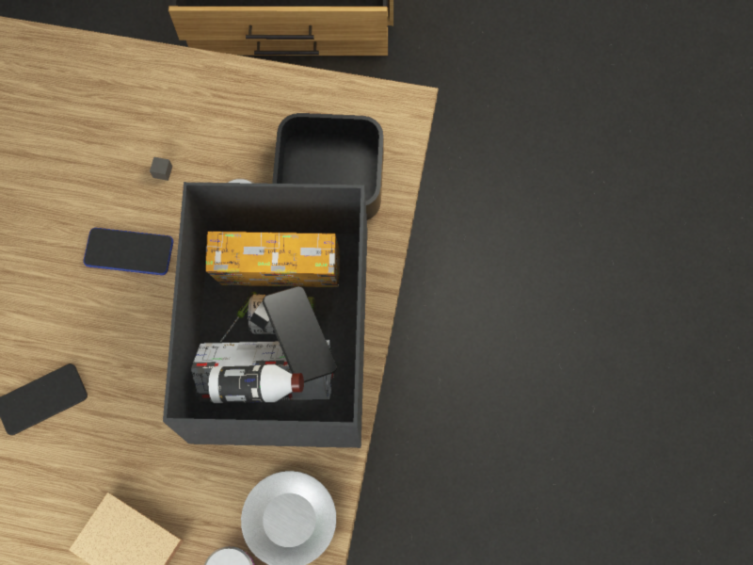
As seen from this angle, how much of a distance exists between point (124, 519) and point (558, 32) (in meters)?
1.697

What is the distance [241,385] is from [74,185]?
0.600 metres

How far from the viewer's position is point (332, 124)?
1.963 meters

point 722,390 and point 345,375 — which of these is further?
point 722,390

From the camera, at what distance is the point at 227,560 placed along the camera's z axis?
1.736 m

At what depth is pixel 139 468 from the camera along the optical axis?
1819 mm

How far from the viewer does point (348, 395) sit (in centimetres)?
185.0

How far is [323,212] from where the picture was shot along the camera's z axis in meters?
1.842

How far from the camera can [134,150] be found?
2.002m

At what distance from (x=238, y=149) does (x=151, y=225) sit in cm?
22.0

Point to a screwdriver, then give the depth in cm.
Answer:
(241, 313), 188.5 cm

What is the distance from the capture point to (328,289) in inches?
75.16

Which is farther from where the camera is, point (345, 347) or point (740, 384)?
point (740, 384)

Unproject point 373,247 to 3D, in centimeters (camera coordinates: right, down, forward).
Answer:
(-0.6, -6.5, 193.6)

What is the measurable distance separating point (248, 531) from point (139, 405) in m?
0.297

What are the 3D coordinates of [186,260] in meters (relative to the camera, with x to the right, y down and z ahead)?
(-0.316, -0.037, 1.754)

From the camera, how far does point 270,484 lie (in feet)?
5.884

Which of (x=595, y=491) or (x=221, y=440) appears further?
(x=595, y=491)

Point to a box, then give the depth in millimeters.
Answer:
(124,537), 1756 millimeters
